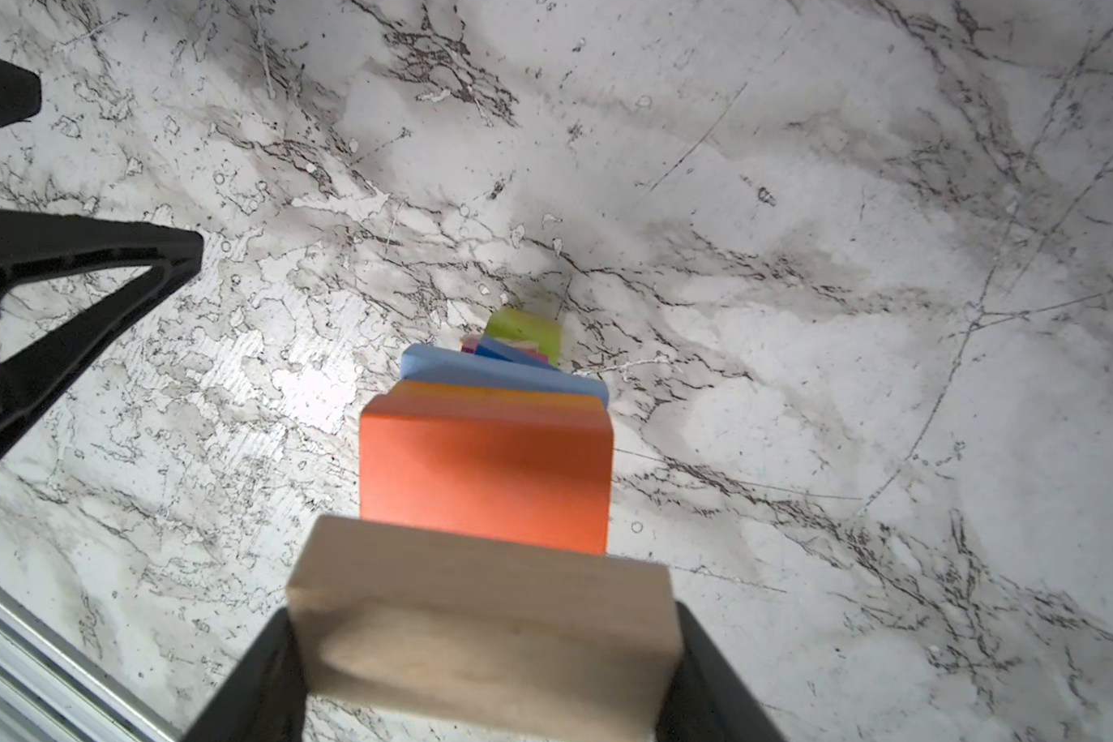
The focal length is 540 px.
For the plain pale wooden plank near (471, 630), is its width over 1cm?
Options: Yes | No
Yes
